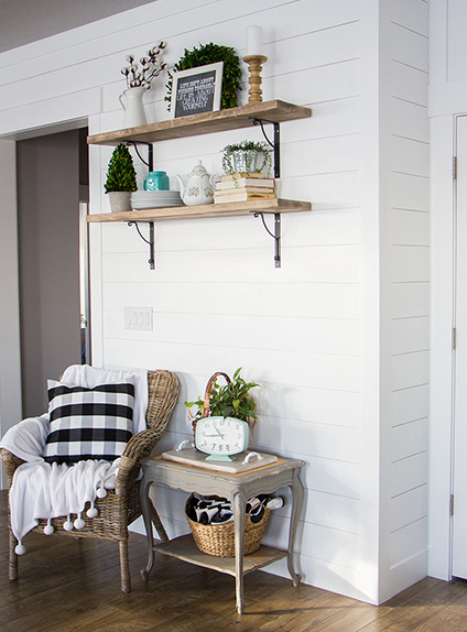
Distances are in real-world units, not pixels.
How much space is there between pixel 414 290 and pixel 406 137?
0.61 metres

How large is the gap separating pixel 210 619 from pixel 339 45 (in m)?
2.25

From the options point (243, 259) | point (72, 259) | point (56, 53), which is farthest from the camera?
point (72, 259)

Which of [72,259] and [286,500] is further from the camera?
[72,259]

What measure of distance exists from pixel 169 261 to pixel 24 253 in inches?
63.0

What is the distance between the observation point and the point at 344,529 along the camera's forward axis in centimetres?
297

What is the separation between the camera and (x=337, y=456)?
297 cm

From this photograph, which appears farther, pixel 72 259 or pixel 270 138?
pixel 72 259

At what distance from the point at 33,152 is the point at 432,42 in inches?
108

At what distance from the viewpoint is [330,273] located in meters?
2.98

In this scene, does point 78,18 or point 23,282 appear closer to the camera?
point 78,18

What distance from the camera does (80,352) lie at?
17.2 feet

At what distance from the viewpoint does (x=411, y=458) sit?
3056mm

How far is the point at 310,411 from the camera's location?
10.0ft

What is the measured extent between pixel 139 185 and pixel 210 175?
0.49 metres

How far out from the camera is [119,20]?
3754 mm

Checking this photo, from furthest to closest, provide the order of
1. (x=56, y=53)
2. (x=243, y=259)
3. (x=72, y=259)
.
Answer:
(x=72, y=259)
(x=56, y=53)
(x=243, y=259)

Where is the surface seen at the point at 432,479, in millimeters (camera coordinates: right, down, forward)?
(847, 697, 3170)

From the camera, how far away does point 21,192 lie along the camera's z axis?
4.76 meters

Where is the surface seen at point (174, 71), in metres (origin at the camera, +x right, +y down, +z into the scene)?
(-0.27, -1.12, 3.43)

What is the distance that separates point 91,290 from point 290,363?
1356mm

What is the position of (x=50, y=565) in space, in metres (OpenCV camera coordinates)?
(-0.83, 1.12, 3.34)

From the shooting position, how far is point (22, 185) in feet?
15.6
